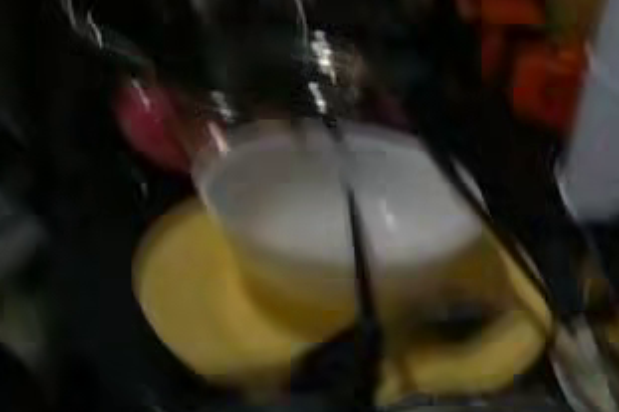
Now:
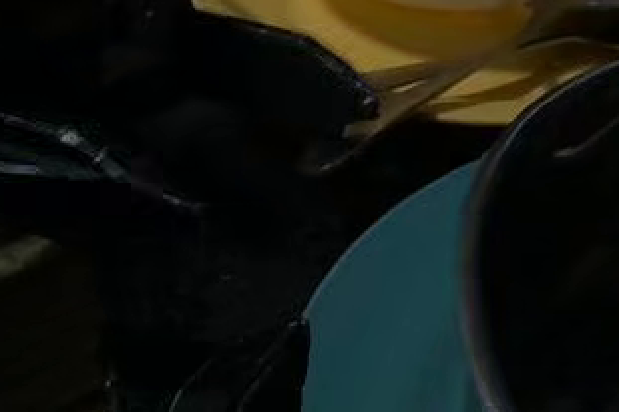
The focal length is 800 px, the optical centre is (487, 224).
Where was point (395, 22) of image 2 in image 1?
[297, 315]
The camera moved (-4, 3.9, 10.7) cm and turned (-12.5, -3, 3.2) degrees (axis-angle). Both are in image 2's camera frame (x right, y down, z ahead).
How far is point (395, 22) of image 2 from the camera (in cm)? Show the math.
Same point in image 1: (297, 315)
Lens distortion: small
Without the rotation = (297, 315) rotated by (12.5, 3, -3.2) degrees = (342, 149)
Disparity in y = 149 - 22 = 127 px
Pixels from centre = 149 - 224 = -75 px
Depth = (focal length * move down - pixels from centre * move ahead) / disparity = (800 * 3.9 - (-75) * 10.7) / 127 = (3120 - (-802.5)) / 127 = 3922.5 / 127 = 30.9 cm
